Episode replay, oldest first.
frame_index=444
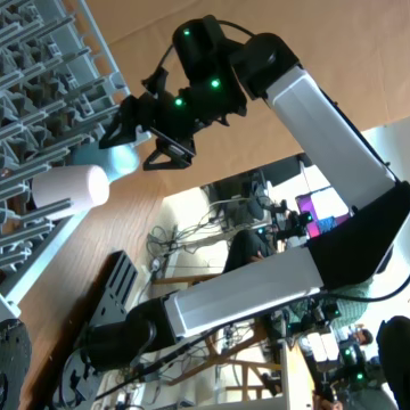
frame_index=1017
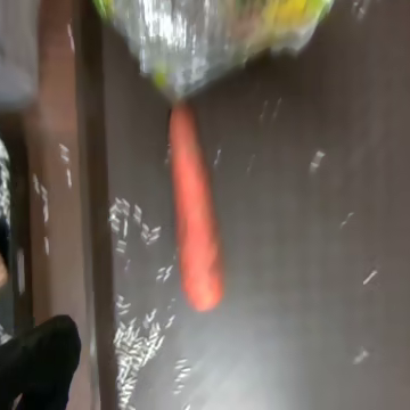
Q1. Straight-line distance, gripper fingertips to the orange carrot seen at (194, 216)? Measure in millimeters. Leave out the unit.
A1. 153

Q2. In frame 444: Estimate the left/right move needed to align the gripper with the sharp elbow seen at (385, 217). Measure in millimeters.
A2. 190 to the right

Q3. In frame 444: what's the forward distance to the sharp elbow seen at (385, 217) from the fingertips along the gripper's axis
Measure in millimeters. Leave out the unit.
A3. 273

